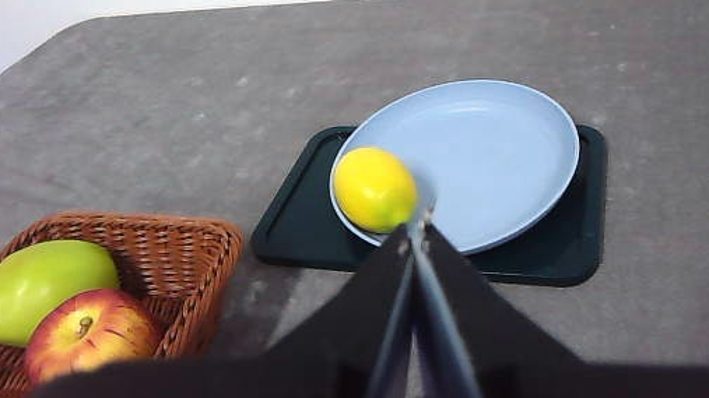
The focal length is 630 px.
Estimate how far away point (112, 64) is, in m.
0.853
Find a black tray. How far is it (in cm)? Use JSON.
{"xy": [299, 232], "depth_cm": 50.2}
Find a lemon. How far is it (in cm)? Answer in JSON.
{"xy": [374, 186], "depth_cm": 45.2}
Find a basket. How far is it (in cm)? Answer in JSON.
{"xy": [175, 260], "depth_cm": 46.3}
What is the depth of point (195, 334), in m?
0.385
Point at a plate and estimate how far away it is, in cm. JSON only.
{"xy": [485, 147], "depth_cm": 52.8}
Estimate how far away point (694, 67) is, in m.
0.575
